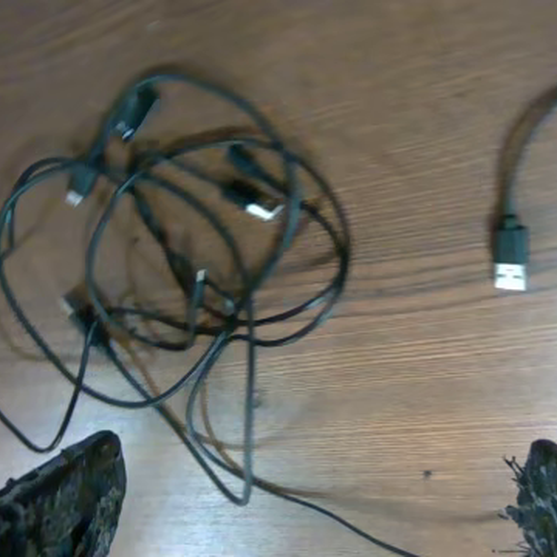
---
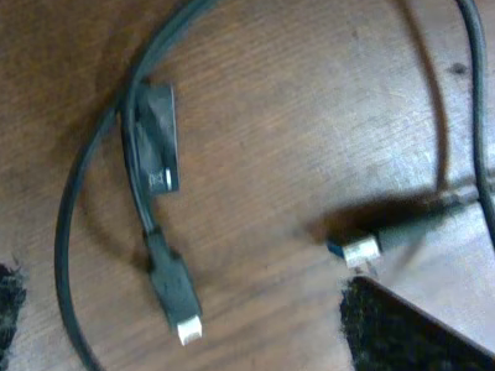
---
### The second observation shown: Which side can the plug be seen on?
left

